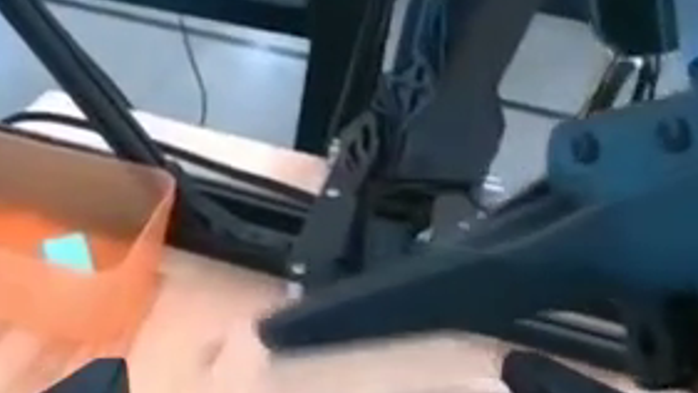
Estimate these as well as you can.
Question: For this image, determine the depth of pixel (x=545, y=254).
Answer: Approximately 13.0 centimeters.

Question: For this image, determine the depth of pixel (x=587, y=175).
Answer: Approximately 14.2 centimeters.

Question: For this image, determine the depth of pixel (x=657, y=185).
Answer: Approximately 13.1 centimeters.

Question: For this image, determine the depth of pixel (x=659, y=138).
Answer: Approximately 13.4 centimeters.

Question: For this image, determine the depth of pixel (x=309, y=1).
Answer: Approximately 93.2 centimeters.

